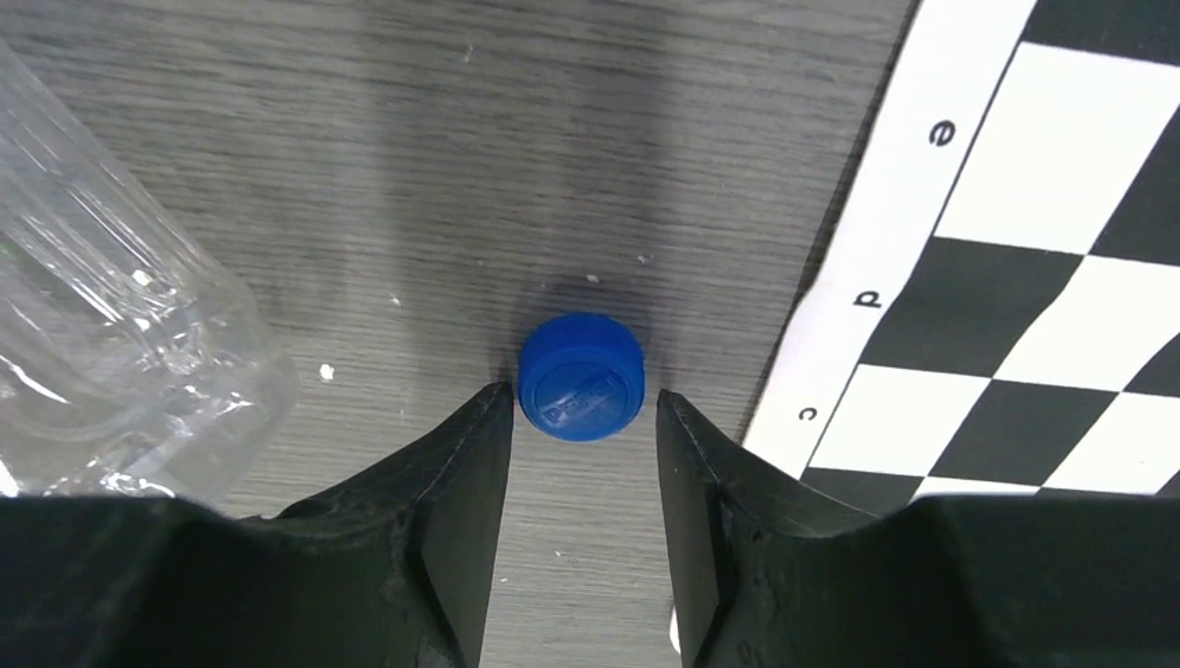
### the small round blue plastic cap located at (579, 383) broader than 0.015m
(yes/no)
yes

### How far from the chessboard located at (977, 368) is the small round blue plastic cap located at (579, 383)?
0.101m

